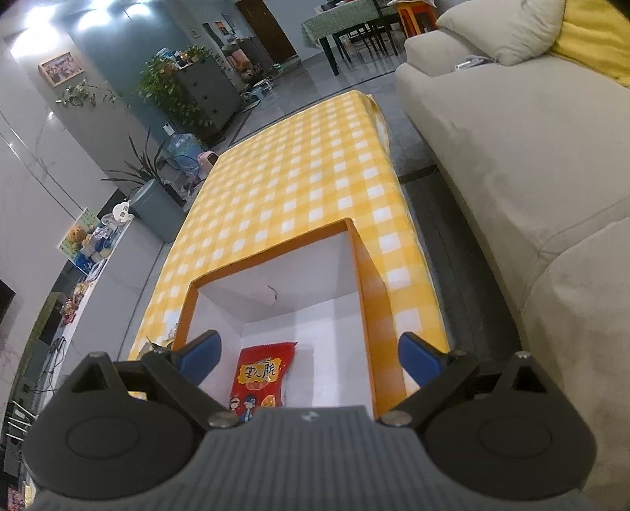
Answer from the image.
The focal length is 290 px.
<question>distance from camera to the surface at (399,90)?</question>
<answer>Around 38 inches</answer>
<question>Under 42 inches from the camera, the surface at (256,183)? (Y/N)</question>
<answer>Y</answer>
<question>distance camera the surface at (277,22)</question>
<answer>Around 152 inches</answer>
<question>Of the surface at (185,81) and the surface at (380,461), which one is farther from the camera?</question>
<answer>The surface at (185,81)</answer>
